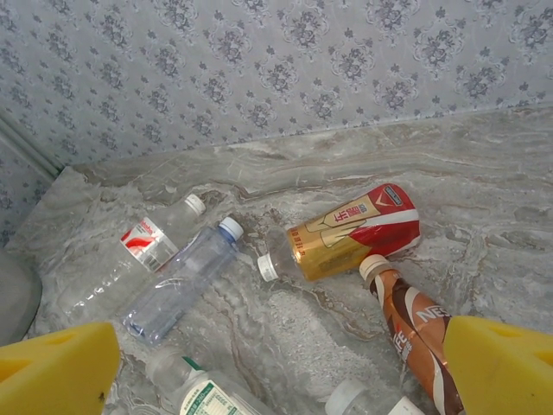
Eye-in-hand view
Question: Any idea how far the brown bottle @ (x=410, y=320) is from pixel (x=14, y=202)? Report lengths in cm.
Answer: ~82.7 cm.

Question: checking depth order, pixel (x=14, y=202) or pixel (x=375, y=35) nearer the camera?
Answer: Pixel (x=375, y=35).

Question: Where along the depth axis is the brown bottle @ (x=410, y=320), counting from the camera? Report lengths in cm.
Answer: ~29.1 cm.

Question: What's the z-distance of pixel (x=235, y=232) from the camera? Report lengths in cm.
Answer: ~44.4 cm.

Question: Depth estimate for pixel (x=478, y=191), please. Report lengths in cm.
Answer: ~41.4 cm.

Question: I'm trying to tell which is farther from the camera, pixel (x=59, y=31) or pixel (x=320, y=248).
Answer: Pixel (x=59, y=31).

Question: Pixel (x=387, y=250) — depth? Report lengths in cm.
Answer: ~37.3 cm.

